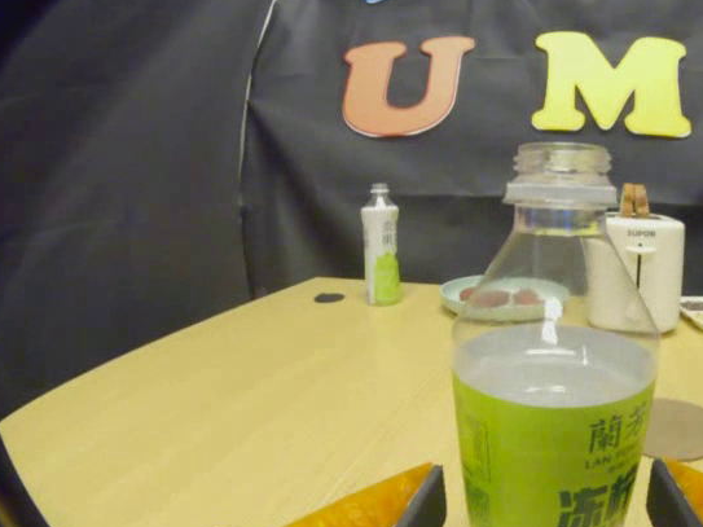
Seen from the camera, of the counter at (232, 414) and the bottle at (552, 400) the further one is the counter.
Comparing pixel (338, 418) with pixel (453, 435), the nearer to the camera is pixel (453, 435).
In terms of distance to the camera, between pixel (662, 132) and pixel (475, 440) the larger belongs to pixel (662, 132).
The distance between the lens and pixel (451, 233) is 820 millimeters.
